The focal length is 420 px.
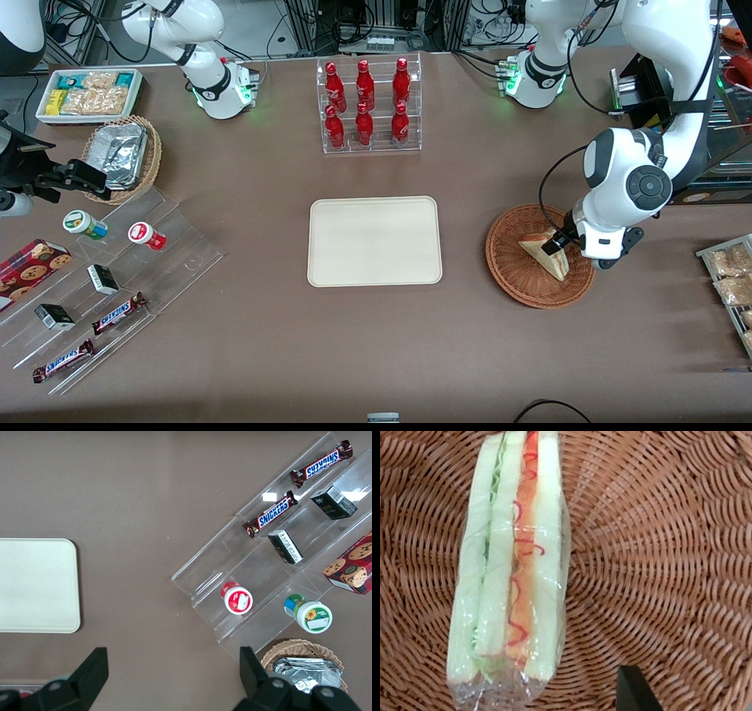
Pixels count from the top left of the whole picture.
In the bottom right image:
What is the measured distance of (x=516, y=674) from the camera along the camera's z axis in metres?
0.186

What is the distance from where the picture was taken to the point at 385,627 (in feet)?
0.947

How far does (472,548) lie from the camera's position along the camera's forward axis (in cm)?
20.9

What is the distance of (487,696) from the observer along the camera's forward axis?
18.9 centimetres

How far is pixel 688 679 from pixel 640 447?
0.510 feet

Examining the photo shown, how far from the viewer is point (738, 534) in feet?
0.870

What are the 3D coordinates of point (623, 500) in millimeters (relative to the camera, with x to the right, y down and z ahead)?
(37, -46, 276)

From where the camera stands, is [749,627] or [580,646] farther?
[580,646]

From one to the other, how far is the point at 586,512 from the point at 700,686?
5.29 inches

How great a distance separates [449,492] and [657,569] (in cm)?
14.9

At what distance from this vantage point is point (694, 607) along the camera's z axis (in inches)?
11.86

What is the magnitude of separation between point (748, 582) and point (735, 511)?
45mm

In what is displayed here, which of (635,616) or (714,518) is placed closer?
(714,518)

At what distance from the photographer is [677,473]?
275 mm

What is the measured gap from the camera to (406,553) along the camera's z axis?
0.291 metres

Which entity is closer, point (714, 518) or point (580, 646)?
point (714, 518)

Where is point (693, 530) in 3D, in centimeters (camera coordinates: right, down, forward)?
(8.3, -2.7, 28.4)

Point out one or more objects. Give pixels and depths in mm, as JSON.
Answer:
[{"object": "sandwich", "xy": [511, 569], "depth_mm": 200}, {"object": "basket", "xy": [688, 542], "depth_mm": 287}]
